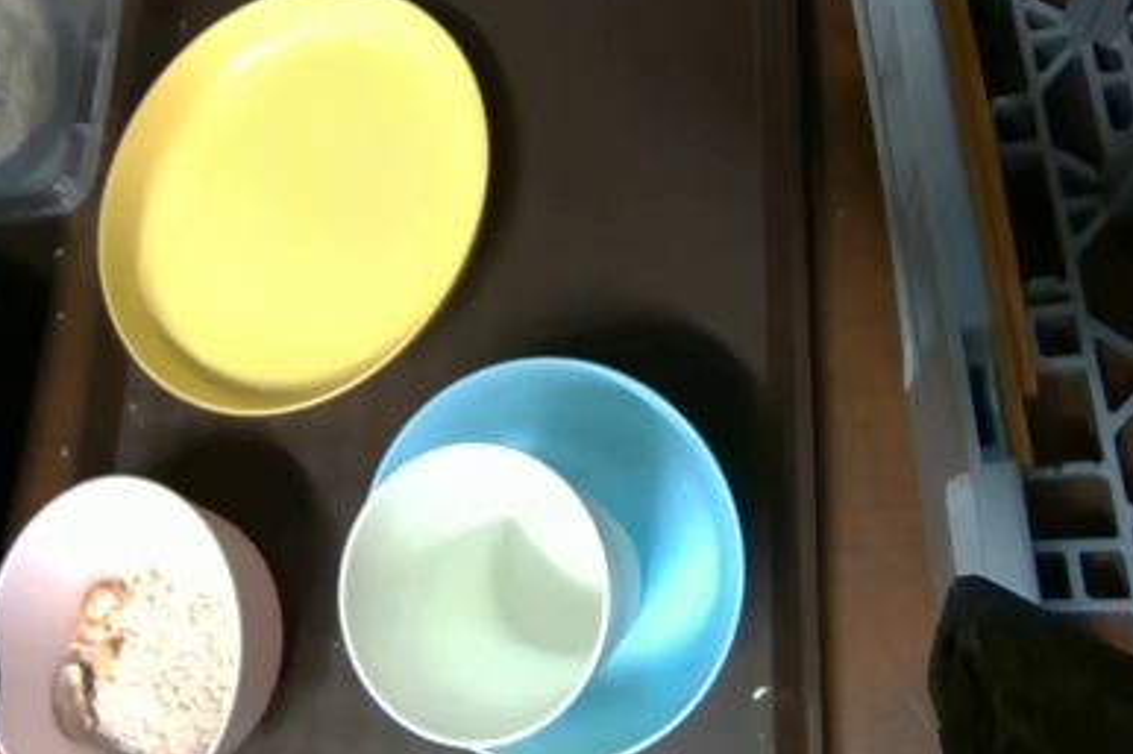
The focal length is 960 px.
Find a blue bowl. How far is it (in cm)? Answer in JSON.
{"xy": [559, 409], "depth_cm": 31.7}
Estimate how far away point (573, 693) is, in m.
0.232
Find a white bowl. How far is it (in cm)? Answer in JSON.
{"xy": [115, 529], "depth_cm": 37.3}
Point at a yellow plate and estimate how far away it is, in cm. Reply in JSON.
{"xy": [292, 203], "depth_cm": 40.6}
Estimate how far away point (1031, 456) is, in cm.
26.8
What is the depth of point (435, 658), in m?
0.271
